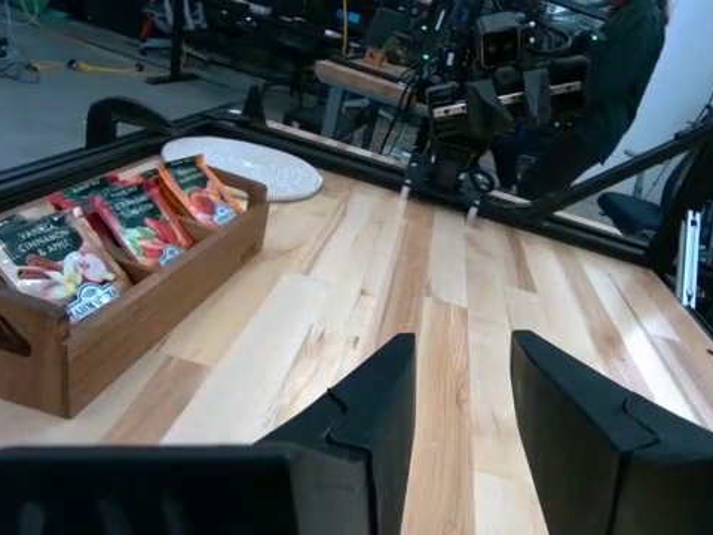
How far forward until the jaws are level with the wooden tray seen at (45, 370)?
0.108m
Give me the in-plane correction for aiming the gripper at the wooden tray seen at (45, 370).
0.198m to the left, 0.071m down
